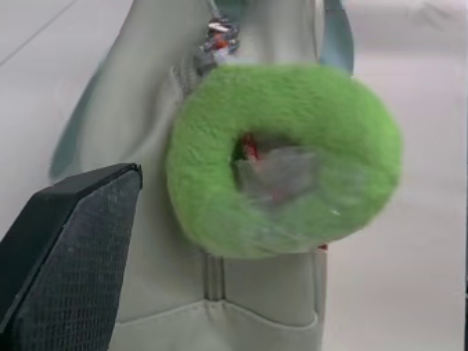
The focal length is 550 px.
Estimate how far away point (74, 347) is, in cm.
7.1
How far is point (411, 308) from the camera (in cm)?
27.8
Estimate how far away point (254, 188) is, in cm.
14.8
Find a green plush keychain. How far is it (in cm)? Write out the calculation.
Position in the image: (313, 107)
Edge pixels: (166, 161), (400, 161)
Span in the image = 400 - 166 = 234 px
Real span ≈ 6.5 cm
Depth = focal length × real span / span in the image = 550 × 6.5 / 234 = 15.3 cm
